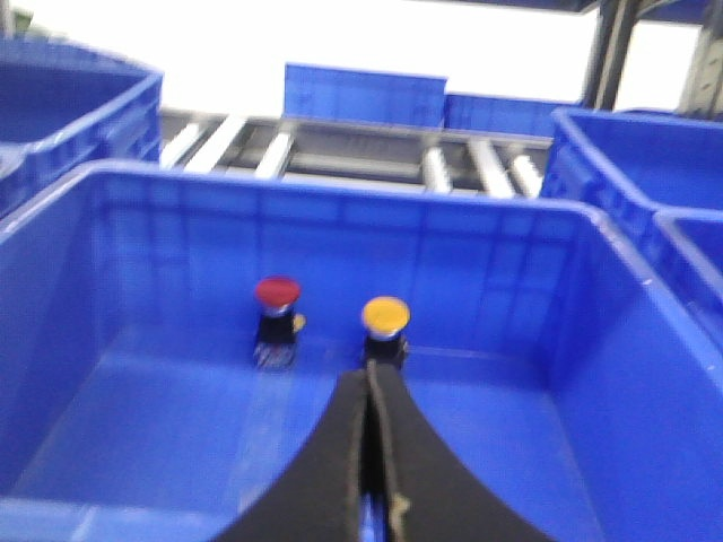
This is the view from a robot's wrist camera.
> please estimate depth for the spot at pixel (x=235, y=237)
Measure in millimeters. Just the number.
468
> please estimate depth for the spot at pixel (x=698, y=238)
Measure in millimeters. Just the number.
450
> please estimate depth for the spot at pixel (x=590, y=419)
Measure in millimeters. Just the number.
403
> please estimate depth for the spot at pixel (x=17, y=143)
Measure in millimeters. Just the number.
778
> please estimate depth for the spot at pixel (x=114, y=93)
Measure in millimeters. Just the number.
748
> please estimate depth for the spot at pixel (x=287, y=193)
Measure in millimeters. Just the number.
445
